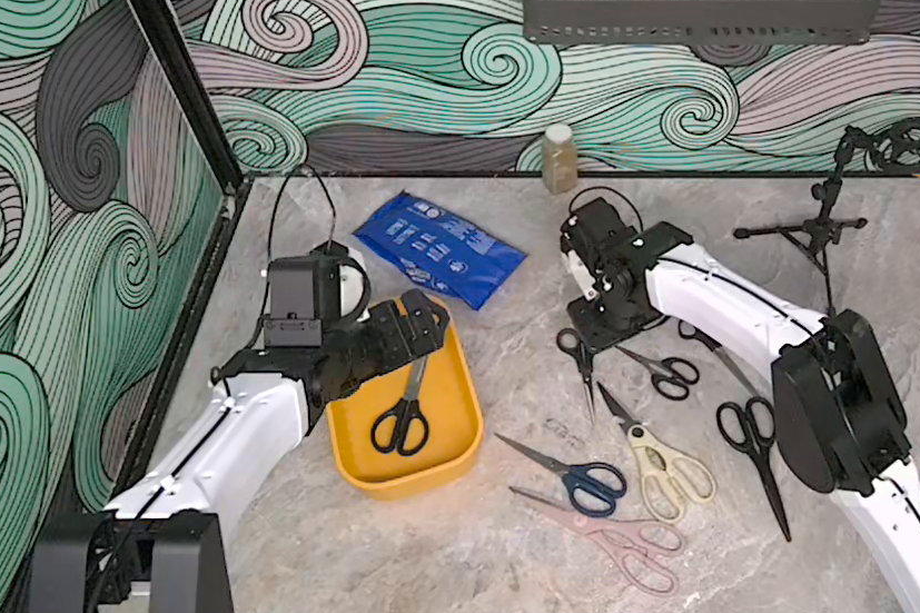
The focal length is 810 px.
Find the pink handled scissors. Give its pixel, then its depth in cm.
(642, 547), 87.1 cm
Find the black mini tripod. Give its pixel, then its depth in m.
(819, 231), 1.076 m
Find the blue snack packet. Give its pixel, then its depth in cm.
(442, 251), 110.6 cm
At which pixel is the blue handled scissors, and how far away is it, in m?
(593, 487), 0.911 m
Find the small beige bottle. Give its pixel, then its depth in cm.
(562, 157), 115.9 cm
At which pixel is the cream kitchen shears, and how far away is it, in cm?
(668, 476), 92.0 cm
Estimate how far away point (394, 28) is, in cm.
108.7
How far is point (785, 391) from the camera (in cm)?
62.4
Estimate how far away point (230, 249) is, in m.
1.149
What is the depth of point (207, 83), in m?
1.164
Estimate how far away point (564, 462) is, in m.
0.939
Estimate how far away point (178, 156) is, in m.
1.137
